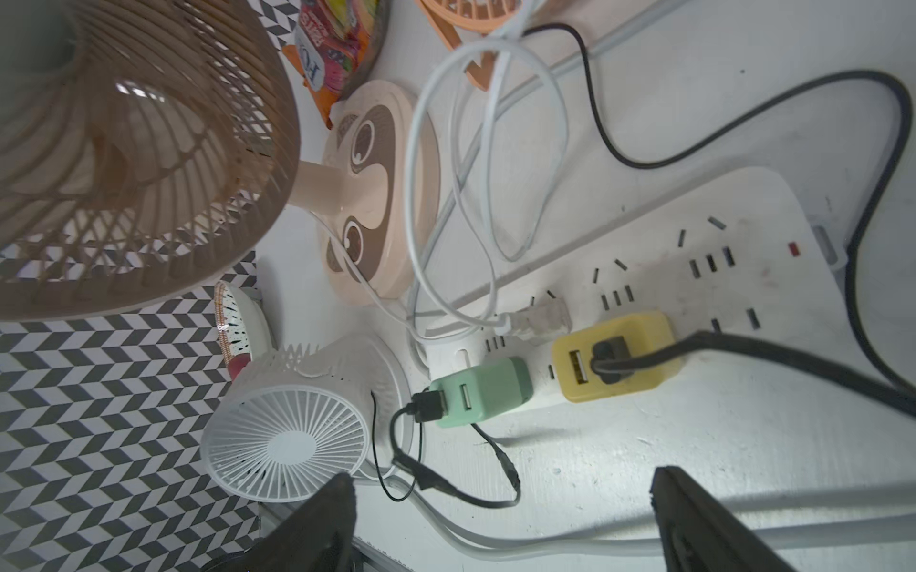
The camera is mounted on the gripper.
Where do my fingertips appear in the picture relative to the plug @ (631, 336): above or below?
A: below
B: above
A
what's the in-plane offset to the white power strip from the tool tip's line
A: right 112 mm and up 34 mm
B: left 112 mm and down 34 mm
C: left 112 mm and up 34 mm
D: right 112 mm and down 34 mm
A
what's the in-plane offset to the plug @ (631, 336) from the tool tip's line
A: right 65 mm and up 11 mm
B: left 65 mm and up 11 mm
A
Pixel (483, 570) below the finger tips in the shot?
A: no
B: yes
B
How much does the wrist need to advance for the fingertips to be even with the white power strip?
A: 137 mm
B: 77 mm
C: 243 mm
B
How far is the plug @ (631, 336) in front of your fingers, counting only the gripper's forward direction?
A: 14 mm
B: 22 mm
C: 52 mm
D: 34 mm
C
